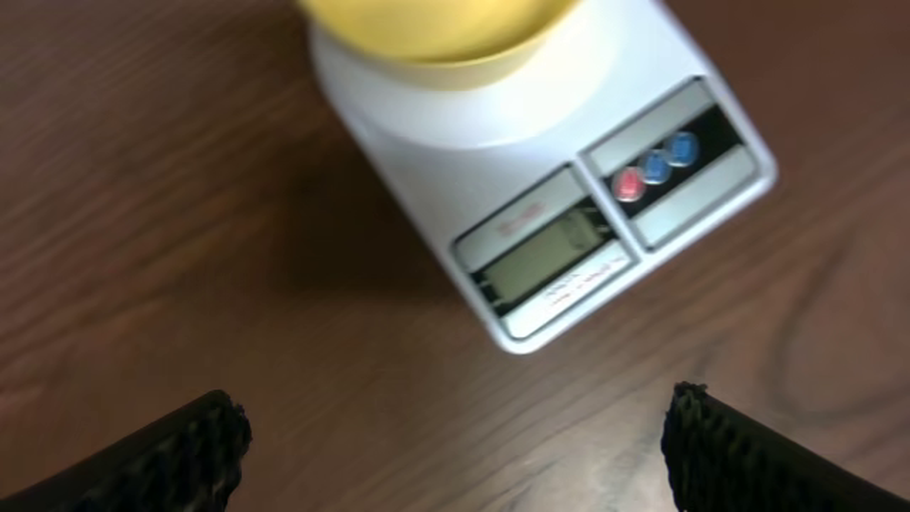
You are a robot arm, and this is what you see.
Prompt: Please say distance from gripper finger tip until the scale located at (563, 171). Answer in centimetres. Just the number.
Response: 14.2

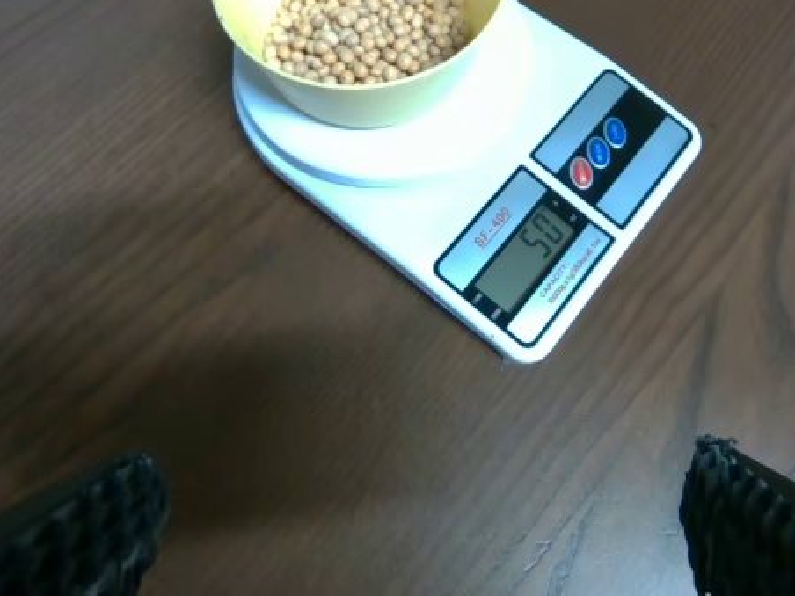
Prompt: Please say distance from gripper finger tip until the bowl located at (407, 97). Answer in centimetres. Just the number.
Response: 16.4

